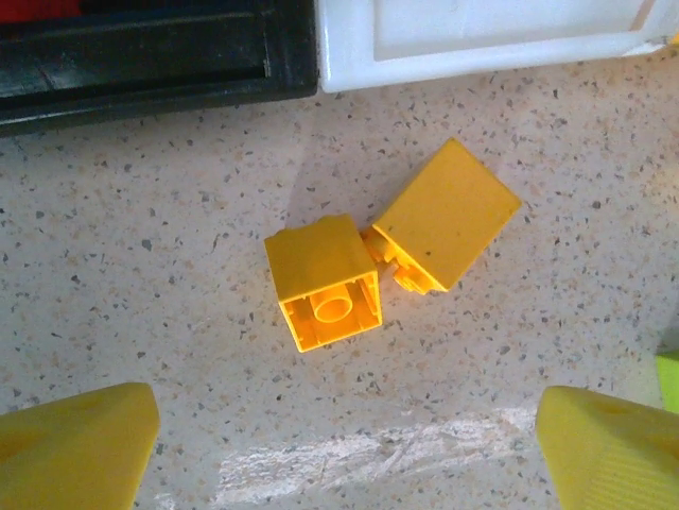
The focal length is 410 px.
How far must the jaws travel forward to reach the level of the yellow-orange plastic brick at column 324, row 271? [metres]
0.046 metres

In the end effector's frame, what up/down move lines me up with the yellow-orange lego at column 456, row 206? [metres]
0.027 metres up

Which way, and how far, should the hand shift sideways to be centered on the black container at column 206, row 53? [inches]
1.6 inches left

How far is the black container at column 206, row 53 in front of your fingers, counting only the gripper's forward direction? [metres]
0.061 metres

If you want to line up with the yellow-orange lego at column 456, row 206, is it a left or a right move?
right

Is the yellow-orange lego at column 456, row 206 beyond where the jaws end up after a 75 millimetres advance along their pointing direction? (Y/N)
N

